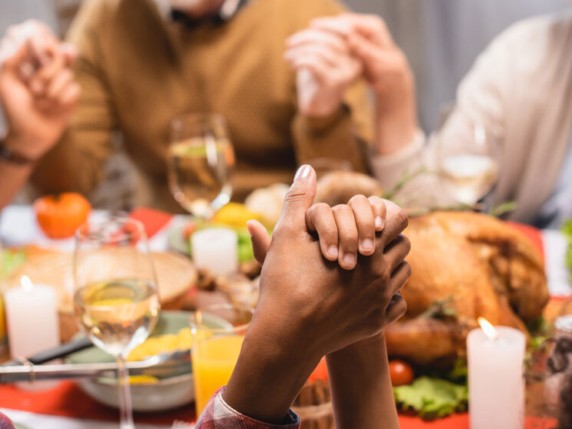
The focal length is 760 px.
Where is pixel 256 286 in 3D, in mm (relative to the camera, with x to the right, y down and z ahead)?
(-40, 98, 1043)

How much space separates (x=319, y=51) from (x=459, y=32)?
200 centimetres

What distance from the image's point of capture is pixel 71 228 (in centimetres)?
160

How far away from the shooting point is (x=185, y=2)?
2097 mm

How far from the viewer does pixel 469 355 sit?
35.8 inches

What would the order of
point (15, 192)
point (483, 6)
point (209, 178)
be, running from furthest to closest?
1. point (483, 6)
2. point (15, 192)
3. point (209, 178)

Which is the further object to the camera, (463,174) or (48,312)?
(463,174)

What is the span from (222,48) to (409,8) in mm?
1626

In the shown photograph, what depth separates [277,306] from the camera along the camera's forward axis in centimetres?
60

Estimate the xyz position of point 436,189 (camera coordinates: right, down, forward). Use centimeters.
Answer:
(28, -5, 142)

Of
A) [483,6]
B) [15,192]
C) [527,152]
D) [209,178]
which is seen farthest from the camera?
[483,6]

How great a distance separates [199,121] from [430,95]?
244 centimetres

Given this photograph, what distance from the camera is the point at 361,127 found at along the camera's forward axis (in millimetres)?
2116

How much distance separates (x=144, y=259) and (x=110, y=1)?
64.3 inches

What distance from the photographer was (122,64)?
7.51 ft

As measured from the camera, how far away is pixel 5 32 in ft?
9.32

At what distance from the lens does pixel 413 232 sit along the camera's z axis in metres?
1.04

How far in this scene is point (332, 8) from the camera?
231 centimetres

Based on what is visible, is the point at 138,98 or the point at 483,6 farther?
the point at 483,6

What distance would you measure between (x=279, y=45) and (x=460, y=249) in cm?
137

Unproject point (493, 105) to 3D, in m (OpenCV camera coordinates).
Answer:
(0.54, -0.29, 2.01)

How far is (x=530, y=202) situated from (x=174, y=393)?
1305mm

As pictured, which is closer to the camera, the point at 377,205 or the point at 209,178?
the point at 377,205
